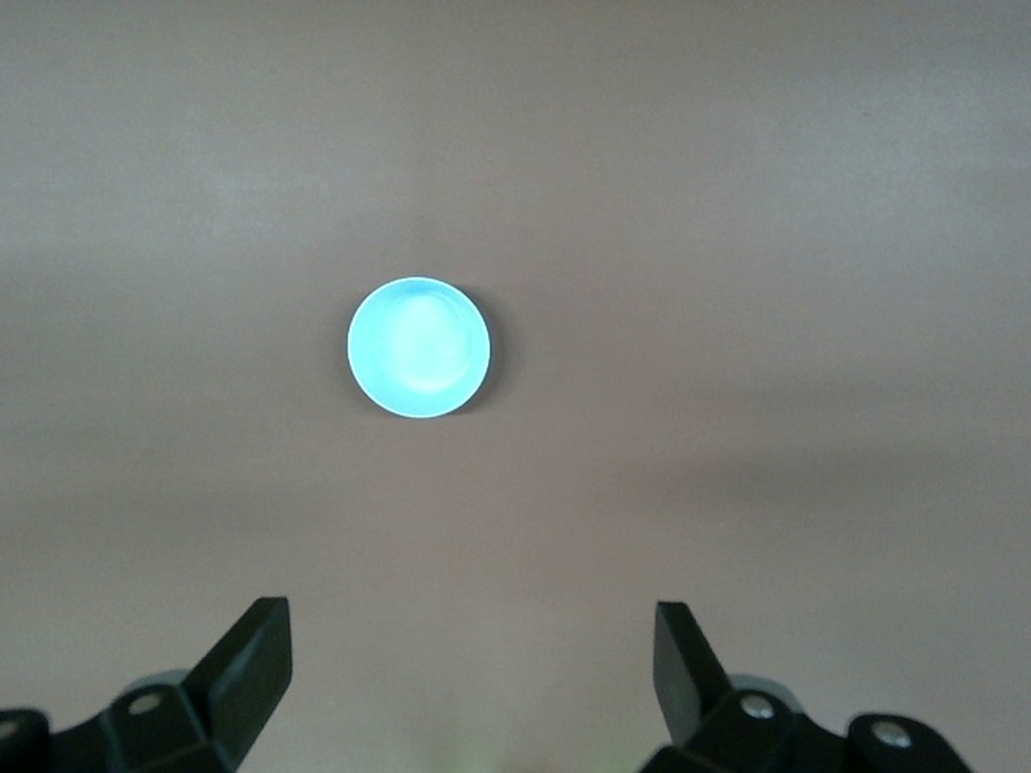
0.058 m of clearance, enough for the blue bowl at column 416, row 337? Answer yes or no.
no
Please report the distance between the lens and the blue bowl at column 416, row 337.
56.1 cm
